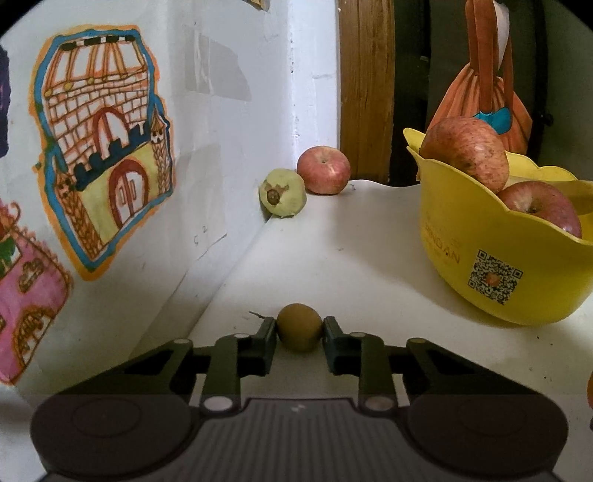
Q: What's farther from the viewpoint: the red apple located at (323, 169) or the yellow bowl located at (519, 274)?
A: The red apple lies farther out.
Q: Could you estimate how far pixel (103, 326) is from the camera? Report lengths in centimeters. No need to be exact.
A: 9 centimeters from the camera.
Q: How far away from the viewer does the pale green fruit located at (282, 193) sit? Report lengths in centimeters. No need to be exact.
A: About 27 centimeters from the camera.
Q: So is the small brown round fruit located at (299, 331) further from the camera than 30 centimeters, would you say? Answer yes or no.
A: no
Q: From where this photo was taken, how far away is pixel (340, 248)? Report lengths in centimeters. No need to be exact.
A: Somewhere near 25 centimeters.
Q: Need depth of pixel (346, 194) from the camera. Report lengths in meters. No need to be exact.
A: It's roughly 0.34 meters from the lens.
